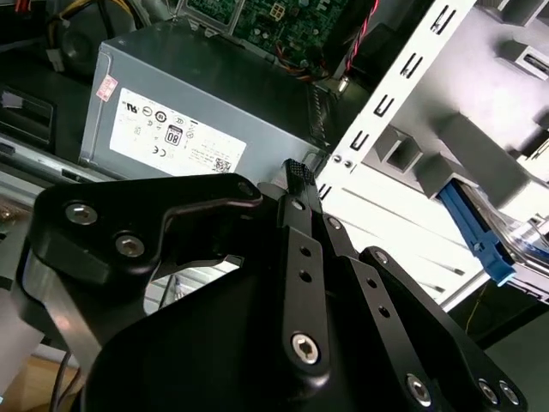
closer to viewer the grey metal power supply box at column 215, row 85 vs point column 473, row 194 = grey metal power supply box at column 215, row 85
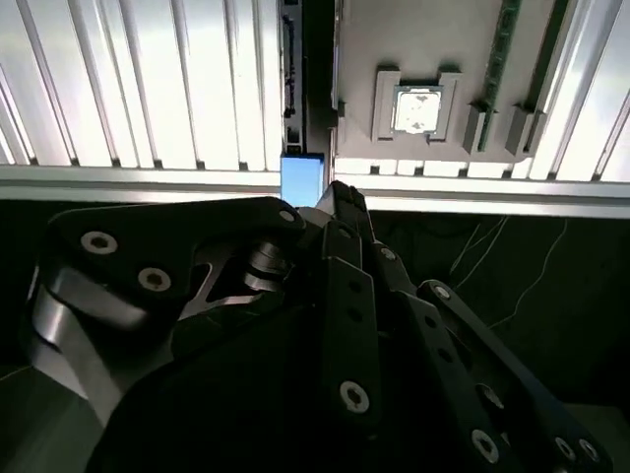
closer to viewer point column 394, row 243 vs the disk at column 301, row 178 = disk at column 301, row 178
